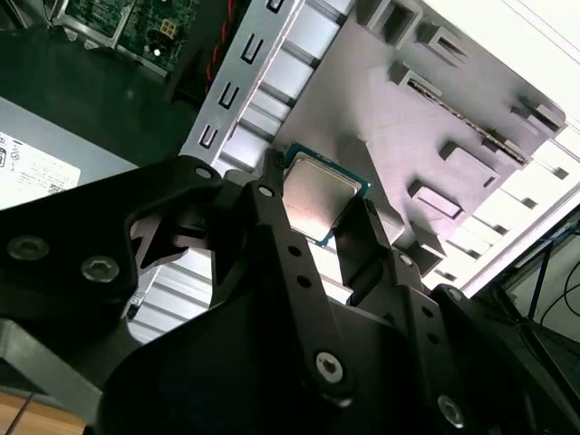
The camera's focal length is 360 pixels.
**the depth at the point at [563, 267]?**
Approx. 129.7 centimetres.

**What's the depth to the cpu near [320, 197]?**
Approx. 15.0 centimetres.

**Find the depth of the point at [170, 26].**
Approx. 27.4 centimetres.

